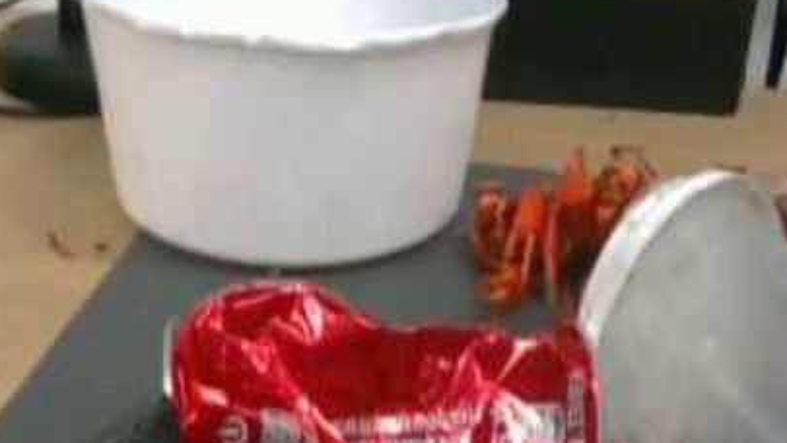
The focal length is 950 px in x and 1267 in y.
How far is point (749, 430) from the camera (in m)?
0.274
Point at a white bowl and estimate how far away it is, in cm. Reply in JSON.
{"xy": [292, 82], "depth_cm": 40.7}
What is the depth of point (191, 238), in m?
0.447
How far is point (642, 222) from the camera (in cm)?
30.8
